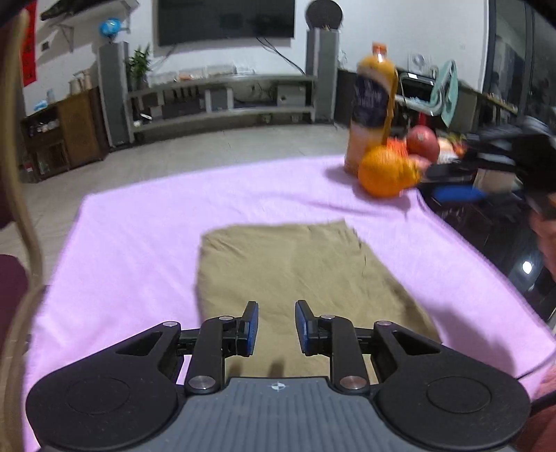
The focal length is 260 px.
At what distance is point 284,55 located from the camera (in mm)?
1920

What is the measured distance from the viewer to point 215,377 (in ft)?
0.204

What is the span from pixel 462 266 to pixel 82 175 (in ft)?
7.222

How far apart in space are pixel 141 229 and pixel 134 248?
0.044 meters

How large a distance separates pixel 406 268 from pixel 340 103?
233.8cm

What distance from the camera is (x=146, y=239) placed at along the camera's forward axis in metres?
0.338

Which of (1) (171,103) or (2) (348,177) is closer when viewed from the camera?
(2) (348,177)

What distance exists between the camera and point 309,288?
235 mm

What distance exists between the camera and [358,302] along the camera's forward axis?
225 mm

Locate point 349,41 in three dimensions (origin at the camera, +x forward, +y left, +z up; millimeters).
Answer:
(1858, -686, 1965)

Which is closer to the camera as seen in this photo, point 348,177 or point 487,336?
point 487,336

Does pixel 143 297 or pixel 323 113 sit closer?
pixel 143 297

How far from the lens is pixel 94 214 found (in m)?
0.392

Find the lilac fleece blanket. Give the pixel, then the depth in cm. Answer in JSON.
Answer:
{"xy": [139, 243], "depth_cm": 32.9}

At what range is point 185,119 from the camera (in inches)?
72.41

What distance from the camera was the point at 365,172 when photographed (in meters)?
0.423

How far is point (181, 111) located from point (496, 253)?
228.2 centimetres

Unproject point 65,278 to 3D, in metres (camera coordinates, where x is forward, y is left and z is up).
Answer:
(0.269, 0.301, -0.049)

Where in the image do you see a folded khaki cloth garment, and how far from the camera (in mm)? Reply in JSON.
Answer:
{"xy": [295, 275], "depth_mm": 250}
